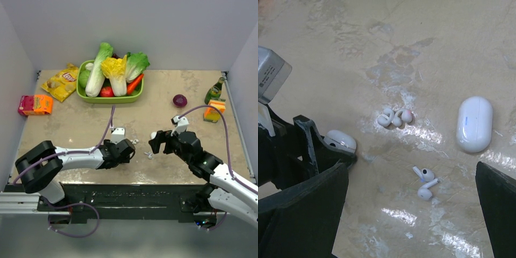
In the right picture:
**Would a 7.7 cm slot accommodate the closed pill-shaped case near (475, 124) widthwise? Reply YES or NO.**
YES.

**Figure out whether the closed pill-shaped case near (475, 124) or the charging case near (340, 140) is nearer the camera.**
The closed pill-shaped case.

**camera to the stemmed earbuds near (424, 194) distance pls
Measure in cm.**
27.0 cm.

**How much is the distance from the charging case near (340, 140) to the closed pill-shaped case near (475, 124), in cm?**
18.5 cm.

